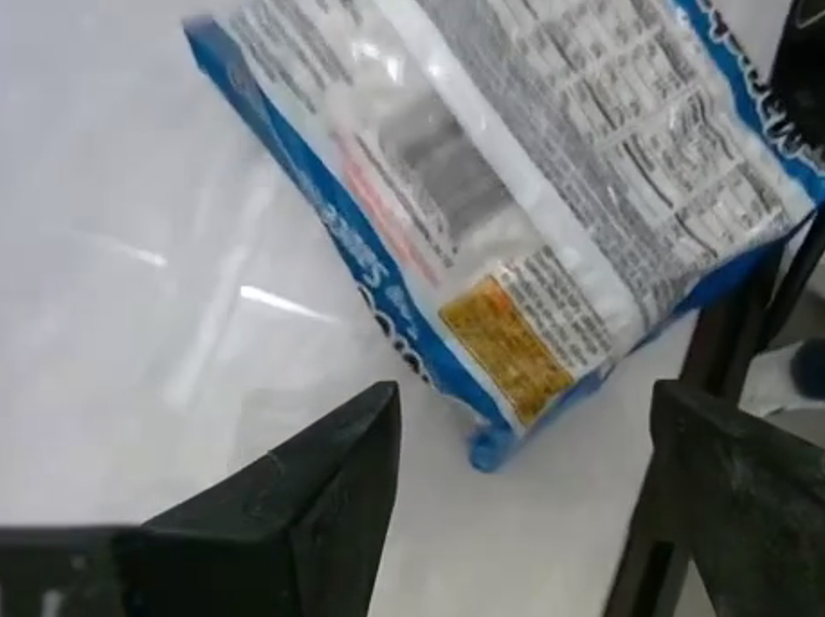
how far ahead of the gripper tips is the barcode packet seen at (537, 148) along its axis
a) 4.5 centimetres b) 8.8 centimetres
a) 4.5 centimetres
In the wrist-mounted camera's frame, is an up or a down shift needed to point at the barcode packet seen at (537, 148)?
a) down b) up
b) up
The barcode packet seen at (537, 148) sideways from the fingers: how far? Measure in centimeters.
right: 0.4 centimetres
